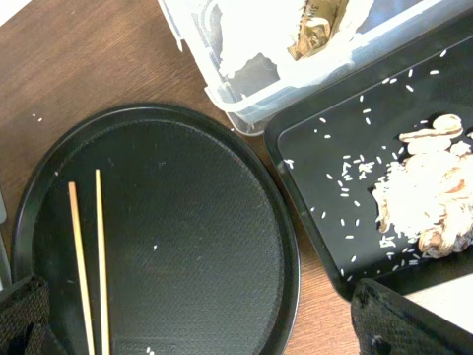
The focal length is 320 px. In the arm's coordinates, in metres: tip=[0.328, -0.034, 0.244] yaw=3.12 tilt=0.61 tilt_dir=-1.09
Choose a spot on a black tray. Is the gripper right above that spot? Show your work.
Black tray: pixel (204, 260)
Going straight down, the gripper lands at: (275, 233)
Offset right in the picture ≈ -0.076 m
Offset up in the picture ≈ -0.034 m
Picture right, in the arm's axes = (cos(yaw), sin(yaw)) = (cos(3.12), sin(3.12)) = (-1.000, 0.022)
Picture up, in the arm's axes = (-sin(yaw), cos(yaw)) = (-0.022, -1.000)
Move = offset right × picture right + offset up × picture up = -0.076 × (-1.000, 0.022) + (-0.034) × (-0.022, -1.000) = (0.077, 0.032) m
Target = tip + move = (0.328, -0.034) + (0.077, 0.032) = (0.405, -0.002) m
Distance to move = √(0.077² + 0.032²) = 0.083 m
Lined up (within 0.02 m)? 0.083 ≥ 0.02, so no
